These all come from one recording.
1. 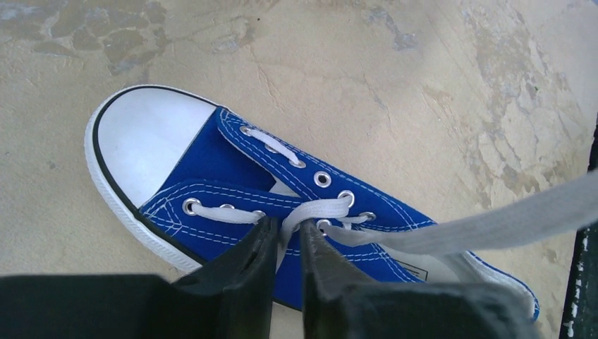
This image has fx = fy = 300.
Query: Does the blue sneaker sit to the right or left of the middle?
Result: left
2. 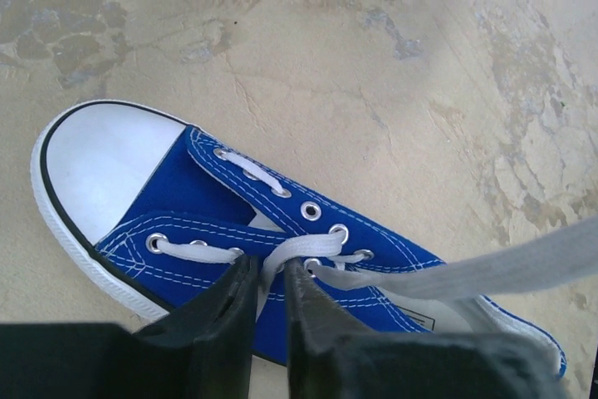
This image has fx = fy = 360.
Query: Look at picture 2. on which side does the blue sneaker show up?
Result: left
